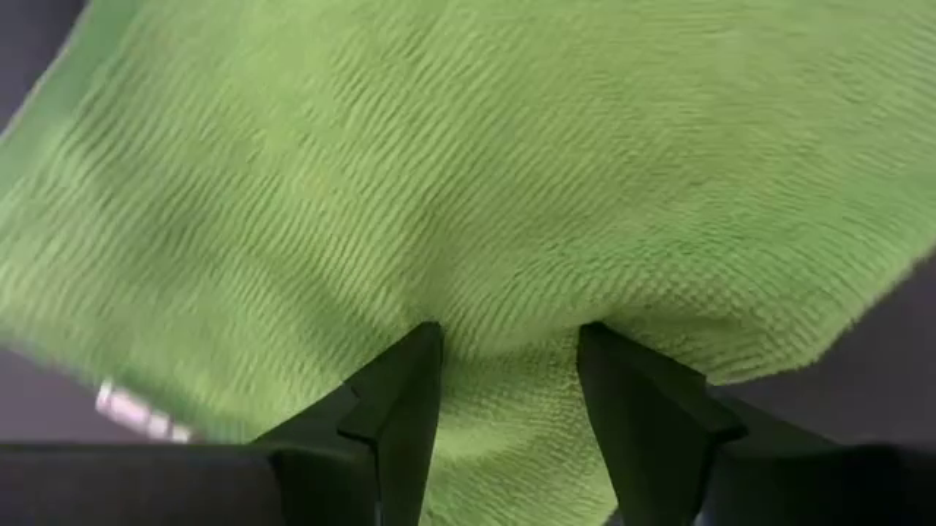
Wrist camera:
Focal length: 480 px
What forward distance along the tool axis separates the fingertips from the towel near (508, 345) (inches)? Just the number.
0.3
